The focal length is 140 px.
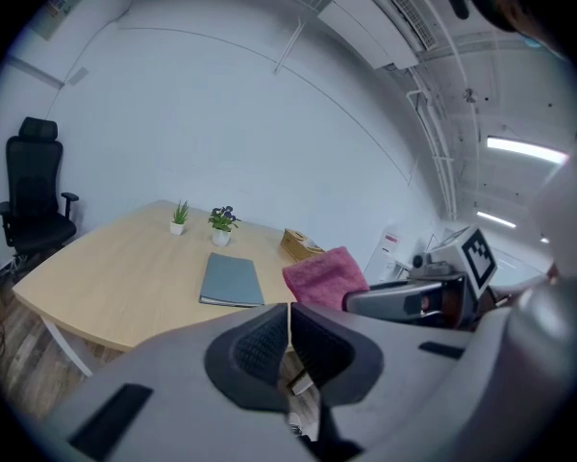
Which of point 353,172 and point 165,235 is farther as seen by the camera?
point 353,172

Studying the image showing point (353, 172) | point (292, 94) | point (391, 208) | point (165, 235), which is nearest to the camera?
point (165, 235)

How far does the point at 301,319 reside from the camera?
0.301 feet

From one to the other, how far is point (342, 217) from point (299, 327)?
5.314 feet

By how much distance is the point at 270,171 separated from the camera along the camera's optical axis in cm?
113.6

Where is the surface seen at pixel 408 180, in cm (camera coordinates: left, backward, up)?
(-200.8, -195.6, 83.5)

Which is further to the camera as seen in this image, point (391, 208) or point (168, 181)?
point (391, 208)

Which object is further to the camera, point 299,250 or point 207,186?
point 207,186

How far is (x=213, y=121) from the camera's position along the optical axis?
2.783 feet

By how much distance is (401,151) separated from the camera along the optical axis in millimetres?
1722

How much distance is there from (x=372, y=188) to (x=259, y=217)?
1.452m

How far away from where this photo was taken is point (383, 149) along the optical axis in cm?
155.6

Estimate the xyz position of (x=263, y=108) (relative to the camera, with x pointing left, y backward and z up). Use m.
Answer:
(0.193, -0.944, 0.989)

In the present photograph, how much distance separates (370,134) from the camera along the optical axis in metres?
1.409

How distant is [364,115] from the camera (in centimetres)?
130.1

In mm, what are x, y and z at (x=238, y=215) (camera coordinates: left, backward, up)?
(406, -1144, 130)

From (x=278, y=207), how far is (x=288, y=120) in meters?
0.761

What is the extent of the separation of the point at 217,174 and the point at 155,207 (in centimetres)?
50.6

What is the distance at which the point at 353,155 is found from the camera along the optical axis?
140.3 centimetres

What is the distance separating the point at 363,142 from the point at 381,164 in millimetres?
420

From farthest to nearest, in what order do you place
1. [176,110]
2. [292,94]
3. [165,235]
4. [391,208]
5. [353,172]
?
1. [391,208]
2. [353,172]
3. [292,94]
4. [176,110]
5. [165,235]

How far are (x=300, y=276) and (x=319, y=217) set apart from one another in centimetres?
134.2

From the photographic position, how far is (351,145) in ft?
4.451
